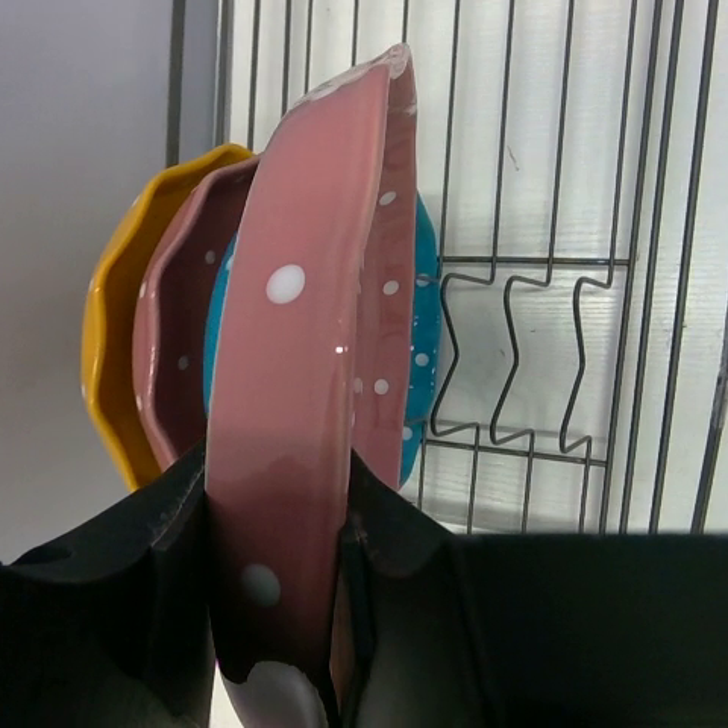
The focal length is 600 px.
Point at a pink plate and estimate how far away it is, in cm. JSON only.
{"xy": [314, 355], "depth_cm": 9.3}
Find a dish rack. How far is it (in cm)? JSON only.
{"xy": [587, 128], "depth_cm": 33.2}
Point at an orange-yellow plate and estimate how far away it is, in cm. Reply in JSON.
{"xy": [112, 296], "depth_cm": 23.6}
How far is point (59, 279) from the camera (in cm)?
32.8
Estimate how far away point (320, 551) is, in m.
0.091
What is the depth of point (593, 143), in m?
0.332
